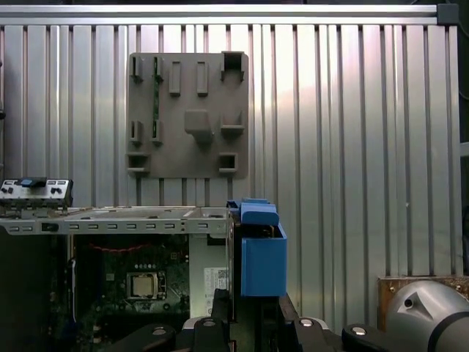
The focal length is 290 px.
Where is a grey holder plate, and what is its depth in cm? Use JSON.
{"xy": [187, 128], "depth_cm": 36.1}
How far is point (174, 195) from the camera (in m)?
0.503
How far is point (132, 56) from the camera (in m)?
0.477
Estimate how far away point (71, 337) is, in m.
0.473
